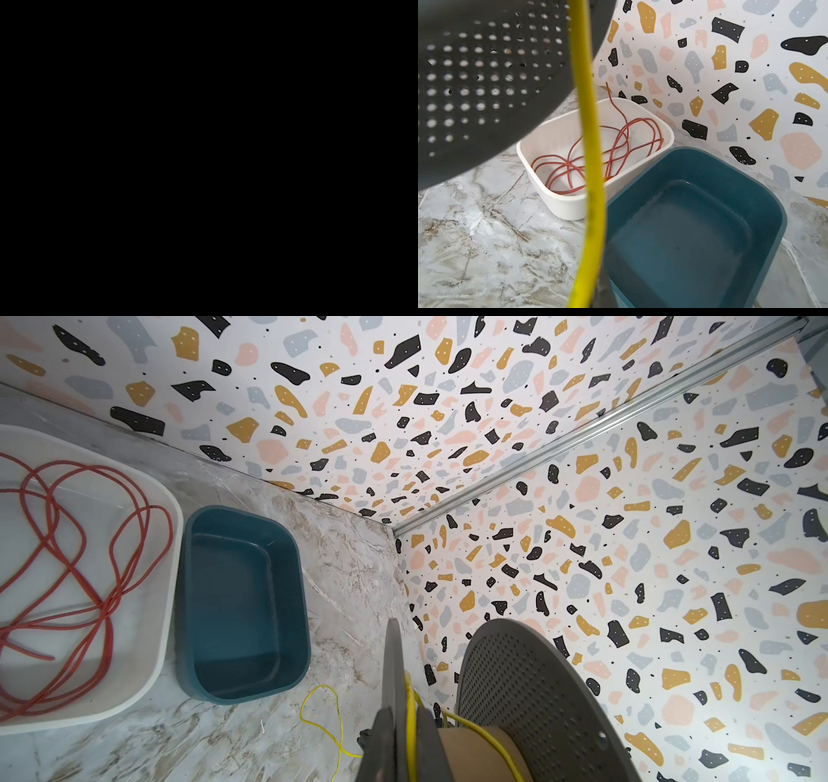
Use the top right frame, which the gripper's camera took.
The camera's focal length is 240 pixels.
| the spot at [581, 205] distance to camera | 12.4 inches |
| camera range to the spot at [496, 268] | 11.5 inches |
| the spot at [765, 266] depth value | 10.9 inches |
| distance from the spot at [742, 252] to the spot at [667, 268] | 4.2 inches |
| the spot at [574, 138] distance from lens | 17.9 inches |
